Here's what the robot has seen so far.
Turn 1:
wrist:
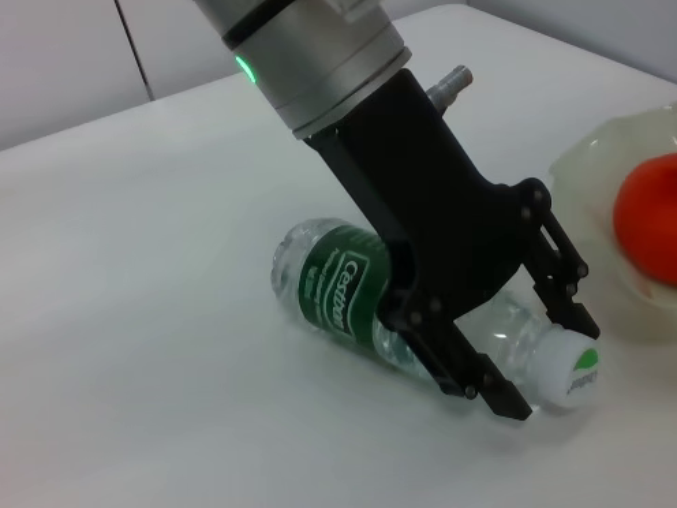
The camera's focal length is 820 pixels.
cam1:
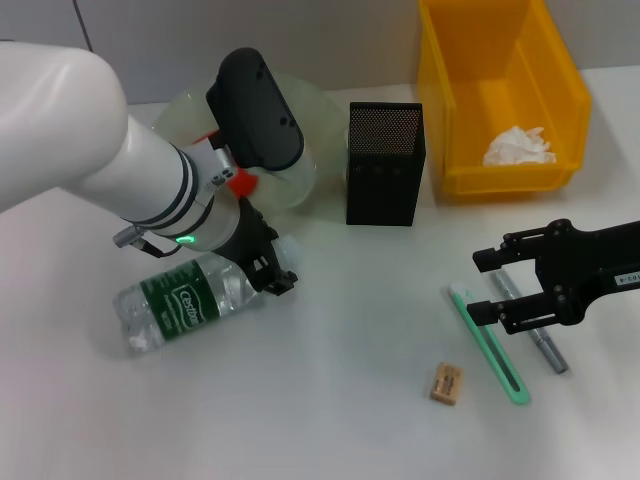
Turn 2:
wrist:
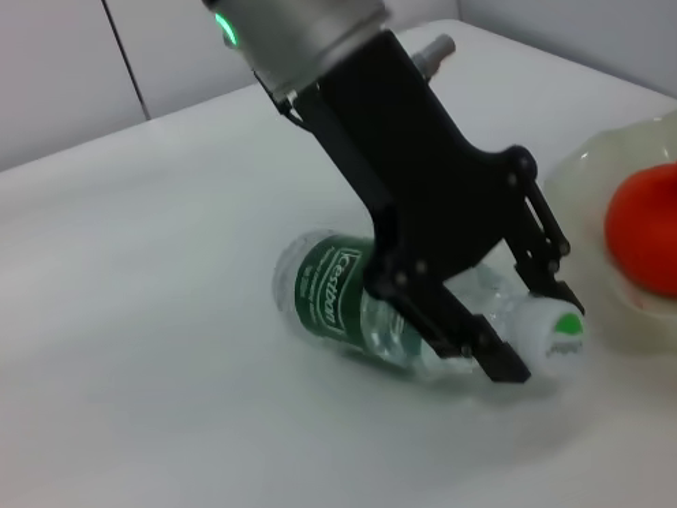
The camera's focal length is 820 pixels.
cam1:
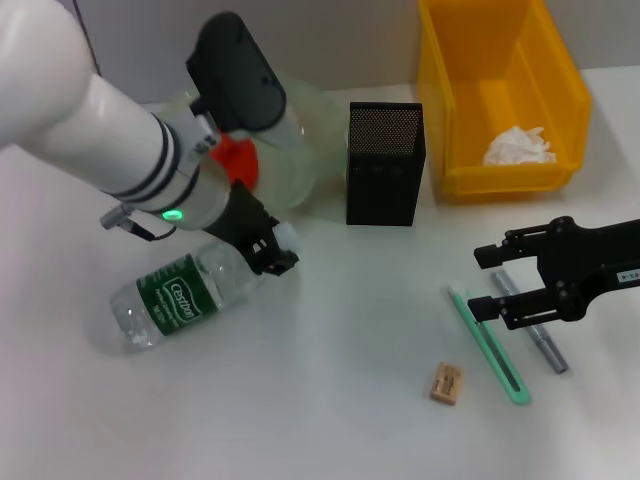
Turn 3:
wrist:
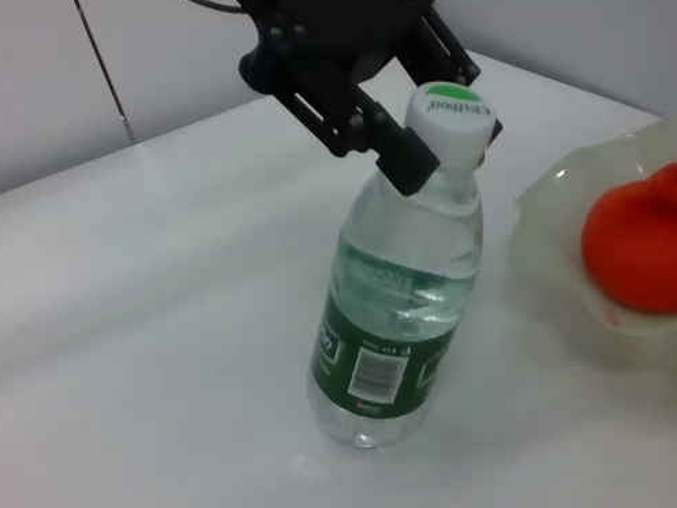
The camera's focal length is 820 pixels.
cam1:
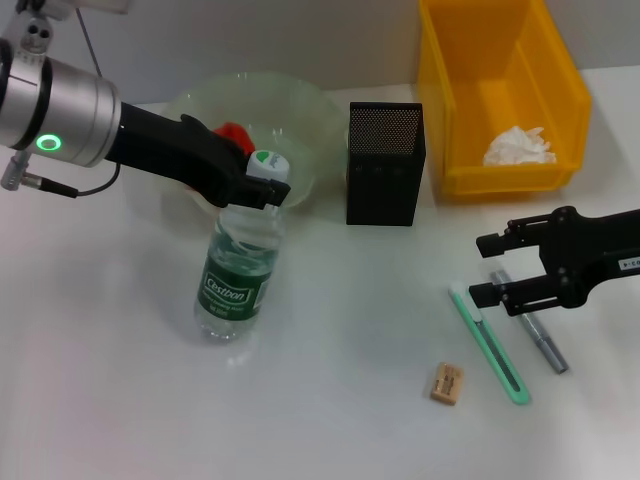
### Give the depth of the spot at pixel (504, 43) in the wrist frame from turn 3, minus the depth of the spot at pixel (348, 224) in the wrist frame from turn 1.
0.362m

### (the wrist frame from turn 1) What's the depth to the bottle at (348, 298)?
roughly 0.409m

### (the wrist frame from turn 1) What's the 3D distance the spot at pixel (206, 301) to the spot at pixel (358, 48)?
roughly 0.265m

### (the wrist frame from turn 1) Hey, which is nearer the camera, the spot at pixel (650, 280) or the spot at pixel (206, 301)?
the spot at pixel (650, 280)

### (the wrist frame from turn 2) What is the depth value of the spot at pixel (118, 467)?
roughly 0.421m

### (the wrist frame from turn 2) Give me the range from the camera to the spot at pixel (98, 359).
roughly 0.505m

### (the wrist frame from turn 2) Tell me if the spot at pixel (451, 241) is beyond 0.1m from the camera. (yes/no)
yes

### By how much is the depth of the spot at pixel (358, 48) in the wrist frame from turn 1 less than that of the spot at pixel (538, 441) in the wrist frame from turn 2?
0.086m

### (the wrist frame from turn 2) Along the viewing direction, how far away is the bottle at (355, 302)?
roughly 0.401m

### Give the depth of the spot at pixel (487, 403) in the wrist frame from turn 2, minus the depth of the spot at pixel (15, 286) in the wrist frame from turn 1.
-0.177m

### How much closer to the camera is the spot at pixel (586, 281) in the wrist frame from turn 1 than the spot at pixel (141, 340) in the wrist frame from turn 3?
0.078m

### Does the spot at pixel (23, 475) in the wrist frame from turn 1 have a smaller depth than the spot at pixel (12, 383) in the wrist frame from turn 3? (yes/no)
yes

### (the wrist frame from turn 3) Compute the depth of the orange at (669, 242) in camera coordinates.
roughly 0.410m

